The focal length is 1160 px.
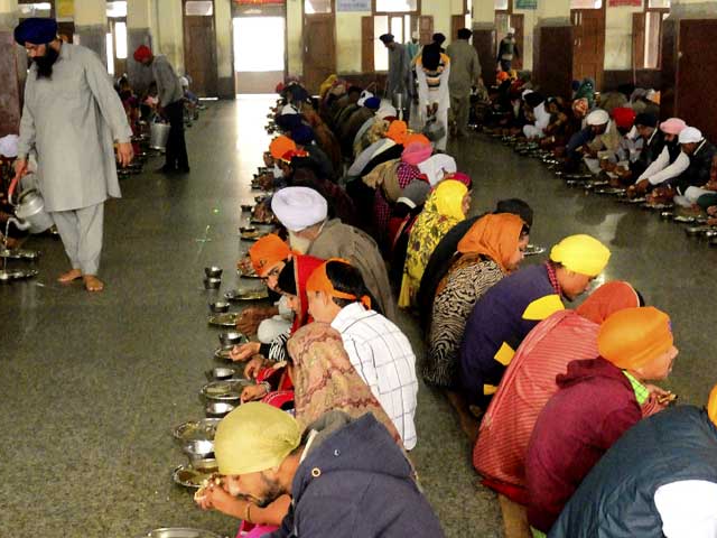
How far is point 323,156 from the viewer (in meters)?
7.86

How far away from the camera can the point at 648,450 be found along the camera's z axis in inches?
102

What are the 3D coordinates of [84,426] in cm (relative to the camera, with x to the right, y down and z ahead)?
(-103, 59, 433)

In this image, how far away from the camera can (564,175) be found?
36.8ft

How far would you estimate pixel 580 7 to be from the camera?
2322 cm

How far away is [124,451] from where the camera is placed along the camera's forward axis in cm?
408

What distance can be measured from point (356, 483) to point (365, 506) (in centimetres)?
5

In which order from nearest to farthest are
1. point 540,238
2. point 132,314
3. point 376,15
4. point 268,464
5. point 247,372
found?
point 268,464 → point 247,372 → point 132,314 → point 540,238 → point 376,15

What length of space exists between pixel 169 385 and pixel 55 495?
1183 millimetres

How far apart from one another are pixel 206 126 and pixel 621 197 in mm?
9969

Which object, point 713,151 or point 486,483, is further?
point 713,151

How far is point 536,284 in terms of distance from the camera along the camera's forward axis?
414 cm

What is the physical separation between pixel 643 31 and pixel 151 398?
68.7 feet

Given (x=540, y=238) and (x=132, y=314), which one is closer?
(x=132, y=314)

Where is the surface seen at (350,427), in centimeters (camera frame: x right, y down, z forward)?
(-2, 34, 245)

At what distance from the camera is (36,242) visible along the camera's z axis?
25.8 ft

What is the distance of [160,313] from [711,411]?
3794mm

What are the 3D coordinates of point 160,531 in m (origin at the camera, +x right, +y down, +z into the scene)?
(-0.56, 0.75, 3.28)

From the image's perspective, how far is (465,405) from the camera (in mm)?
4563

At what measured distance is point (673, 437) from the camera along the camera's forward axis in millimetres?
2590

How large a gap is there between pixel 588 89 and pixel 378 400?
12.3m

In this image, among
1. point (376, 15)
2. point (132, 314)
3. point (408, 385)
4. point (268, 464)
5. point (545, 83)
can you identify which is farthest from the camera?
point (376, 15)

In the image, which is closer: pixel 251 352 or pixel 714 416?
pixel 714 416
